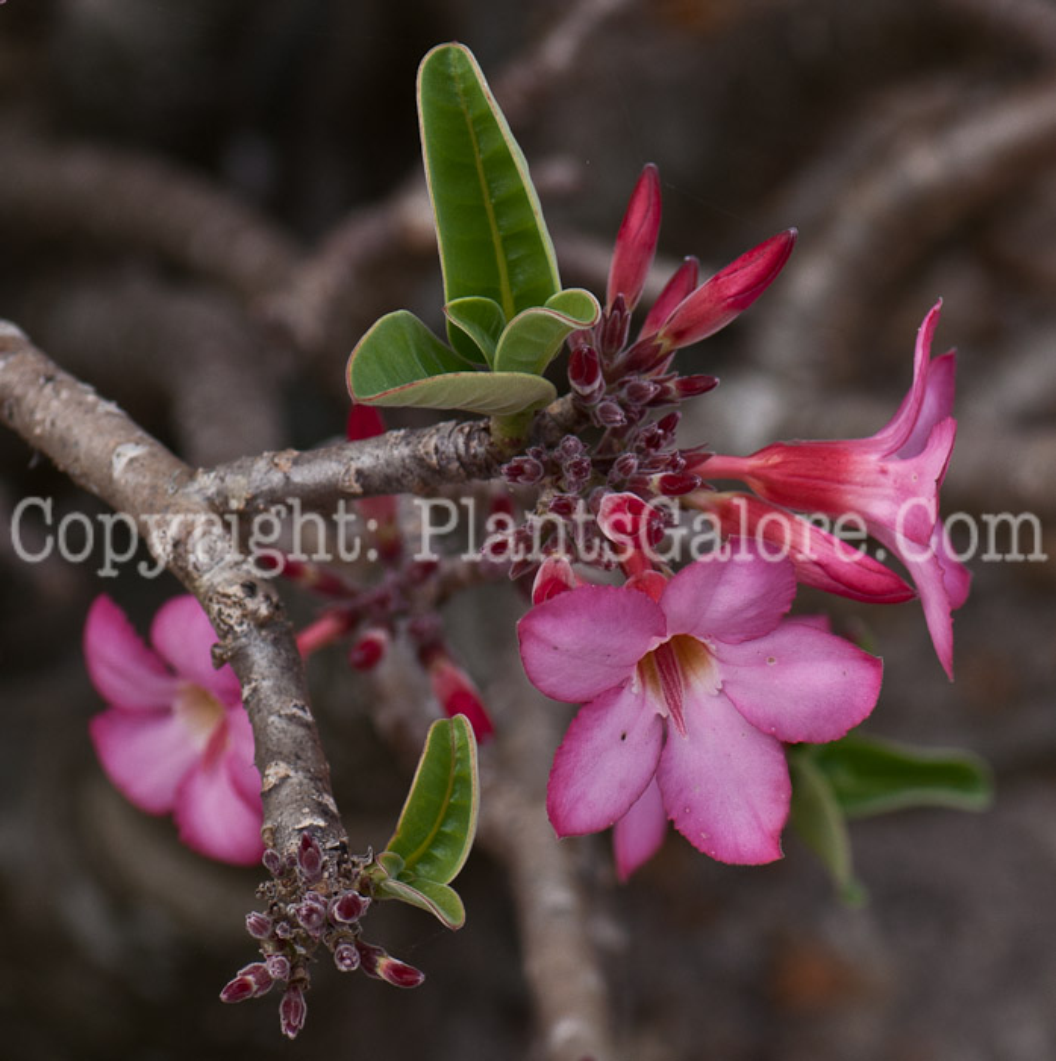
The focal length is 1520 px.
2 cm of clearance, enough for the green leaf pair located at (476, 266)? no
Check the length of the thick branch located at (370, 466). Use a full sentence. Based on the photo, the length of the thick branch located at (370, 466) is estimated at 6.3 cm.
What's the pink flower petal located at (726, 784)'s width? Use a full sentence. In reality, the pink flower petal located at (726, 784) is 2.0 cm wide.
